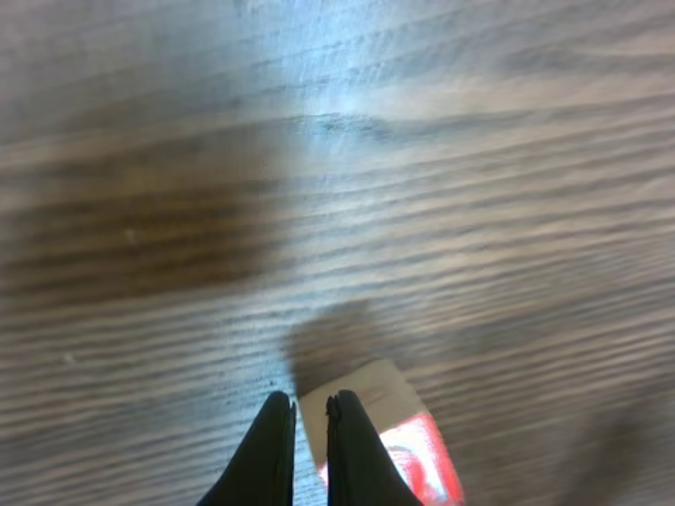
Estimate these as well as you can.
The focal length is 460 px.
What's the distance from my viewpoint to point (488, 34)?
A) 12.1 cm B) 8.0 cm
A
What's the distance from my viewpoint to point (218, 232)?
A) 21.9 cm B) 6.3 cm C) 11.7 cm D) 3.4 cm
C
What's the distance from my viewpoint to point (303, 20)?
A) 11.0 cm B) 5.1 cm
A
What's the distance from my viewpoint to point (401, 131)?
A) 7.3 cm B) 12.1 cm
B
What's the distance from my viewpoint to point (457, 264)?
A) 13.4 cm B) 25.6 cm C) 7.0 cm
A
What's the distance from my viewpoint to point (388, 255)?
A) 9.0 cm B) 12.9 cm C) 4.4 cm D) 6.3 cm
B
